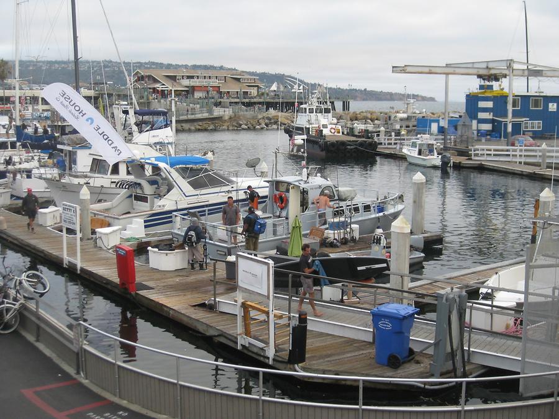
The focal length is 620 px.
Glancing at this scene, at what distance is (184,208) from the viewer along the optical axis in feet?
77.6

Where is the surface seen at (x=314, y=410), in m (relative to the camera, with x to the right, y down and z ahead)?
(0.44, 2.54, 7.82)

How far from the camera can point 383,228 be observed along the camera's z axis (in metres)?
22.6

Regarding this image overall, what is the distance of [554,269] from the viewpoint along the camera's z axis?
9023 mm

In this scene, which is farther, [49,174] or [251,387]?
[49,174]

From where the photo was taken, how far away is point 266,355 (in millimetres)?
10945

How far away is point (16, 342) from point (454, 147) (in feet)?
162

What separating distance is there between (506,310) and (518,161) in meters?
39.3

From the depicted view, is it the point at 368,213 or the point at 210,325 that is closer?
the point at 210,325

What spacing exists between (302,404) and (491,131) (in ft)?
187

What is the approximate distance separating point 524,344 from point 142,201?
18.3 metres

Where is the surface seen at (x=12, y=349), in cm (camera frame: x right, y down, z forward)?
(-469, 246, 1088)

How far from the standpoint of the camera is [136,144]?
29.9 metres

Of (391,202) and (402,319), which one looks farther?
(391,202)

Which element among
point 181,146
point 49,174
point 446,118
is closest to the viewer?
point 49,174

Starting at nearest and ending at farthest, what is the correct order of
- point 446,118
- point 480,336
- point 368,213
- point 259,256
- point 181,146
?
point 480,336 → point 259,256 → point 368,213 → point 446,118 → point 181,146

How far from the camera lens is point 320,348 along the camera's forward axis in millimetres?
11141

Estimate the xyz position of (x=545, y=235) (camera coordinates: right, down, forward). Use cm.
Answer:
(391, 38, 911)

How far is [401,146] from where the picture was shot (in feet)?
207

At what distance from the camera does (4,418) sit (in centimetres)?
841

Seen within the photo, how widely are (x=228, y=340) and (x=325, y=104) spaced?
227 ft

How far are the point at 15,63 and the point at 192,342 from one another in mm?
29275

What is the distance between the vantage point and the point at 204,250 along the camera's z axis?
55.6ft
